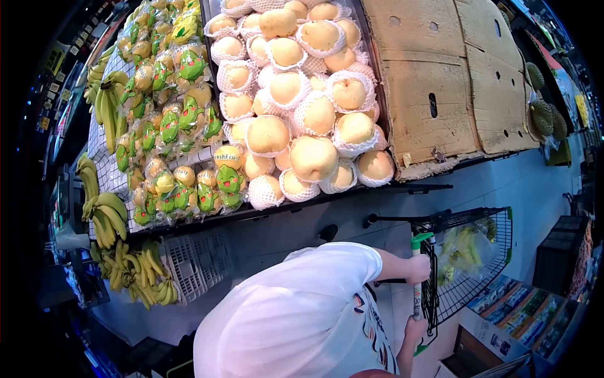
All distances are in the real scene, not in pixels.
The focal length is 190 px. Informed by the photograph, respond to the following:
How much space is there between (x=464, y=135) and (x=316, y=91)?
56.3 centimetres

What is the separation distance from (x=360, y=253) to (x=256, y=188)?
291 mm

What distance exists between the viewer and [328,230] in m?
1.462

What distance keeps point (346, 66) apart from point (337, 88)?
0.286 feet

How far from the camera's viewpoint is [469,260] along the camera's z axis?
77.9cm

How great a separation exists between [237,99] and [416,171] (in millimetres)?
512

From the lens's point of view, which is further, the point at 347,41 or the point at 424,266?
the point at 424,266

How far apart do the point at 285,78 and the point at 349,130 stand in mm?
173

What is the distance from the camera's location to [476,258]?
0.758m

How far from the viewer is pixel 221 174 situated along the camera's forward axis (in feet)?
1.395

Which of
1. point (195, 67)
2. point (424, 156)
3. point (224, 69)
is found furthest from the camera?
point (424, 156)

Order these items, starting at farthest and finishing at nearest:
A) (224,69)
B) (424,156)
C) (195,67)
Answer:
1. (424,156)
2. (224,69)
3. (195,67)

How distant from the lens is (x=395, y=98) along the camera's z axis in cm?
49.4

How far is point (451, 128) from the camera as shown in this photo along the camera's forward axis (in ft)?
1.715

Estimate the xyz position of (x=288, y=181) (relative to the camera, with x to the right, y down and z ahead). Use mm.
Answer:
(-59, -21, 467)

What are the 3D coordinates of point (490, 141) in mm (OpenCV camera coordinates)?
(689, -191, 495)

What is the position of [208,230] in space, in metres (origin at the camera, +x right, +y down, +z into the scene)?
(-0.807, 0.308, 1.321)

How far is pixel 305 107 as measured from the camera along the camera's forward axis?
1.220 feet

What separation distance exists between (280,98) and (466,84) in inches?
26.65

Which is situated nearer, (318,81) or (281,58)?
(281,58)

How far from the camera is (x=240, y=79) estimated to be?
1.283 ft

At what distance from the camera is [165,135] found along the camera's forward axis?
1.214ft

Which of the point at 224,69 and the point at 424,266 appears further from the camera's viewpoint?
the point at 424,266
